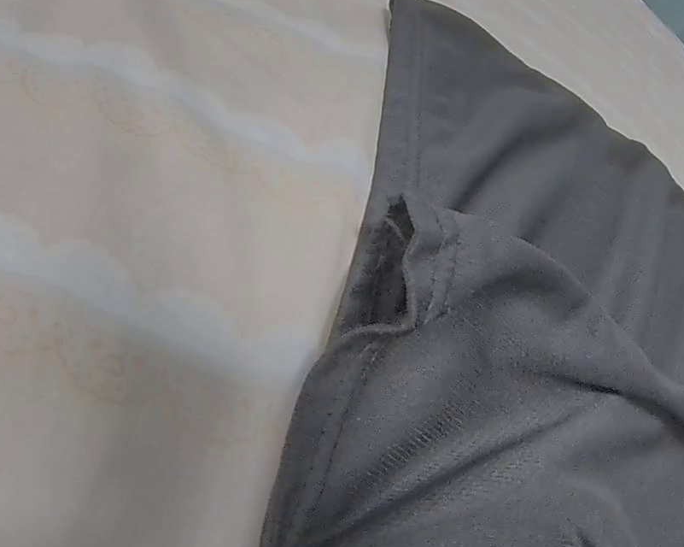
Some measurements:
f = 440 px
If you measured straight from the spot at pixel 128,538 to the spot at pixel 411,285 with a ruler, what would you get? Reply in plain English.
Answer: The Euclidean distance from the spot at pixel 128,538 to the spot at pixel 411,285 measures 3.8 inches.
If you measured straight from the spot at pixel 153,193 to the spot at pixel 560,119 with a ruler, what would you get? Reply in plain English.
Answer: The Euclidean distance from the spot at pixel 153,193 to the spot at pixel 560,119 measures 9.4 inches.
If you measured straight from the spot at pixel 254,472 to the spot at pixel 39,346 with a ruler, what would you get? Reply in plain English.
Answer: The Euclidean distance from the spot at pixel 254,472 to the spot at pixel 39,346 measures 2.4 inches.
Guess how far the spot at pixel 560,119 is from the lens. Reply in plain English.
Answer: The spot at pixel 560,119 is at a depth of 10.1 inches.
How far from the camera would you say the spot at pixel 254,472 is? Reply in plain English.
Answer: The spot at pixel 254,472 lies at roughly 3.9 inches from the camera.
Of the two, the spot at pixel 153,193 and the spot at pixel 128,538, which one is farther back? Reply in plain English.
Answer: Of the spot at pixel 153,193 and the spot at pixel 128,538, the camera is farther from the spot at pixel 153,193.
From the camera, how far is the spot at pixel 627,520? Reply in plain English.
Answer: From the look of it, the spot at pixel 627,520 is 5.4 inches from the camera.
